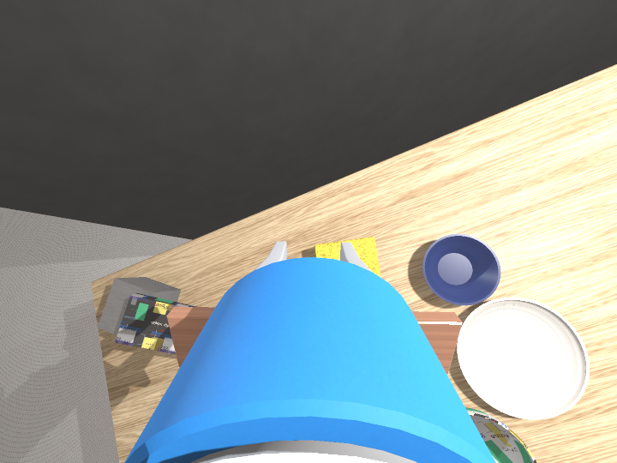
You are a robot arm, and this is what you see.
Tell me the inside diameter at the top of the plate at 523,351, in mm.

156

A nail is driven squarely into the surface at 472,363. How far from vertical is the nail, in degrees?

25

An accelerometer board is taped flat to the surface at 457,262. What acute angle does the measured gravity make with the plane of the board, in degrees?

90

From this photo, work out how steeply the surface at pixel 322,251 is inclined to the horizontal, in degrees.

0

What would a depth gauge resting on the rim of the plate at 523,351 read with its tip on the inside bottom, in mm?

18

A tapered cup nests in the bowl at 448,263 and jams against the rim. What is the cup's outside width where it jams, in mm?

101

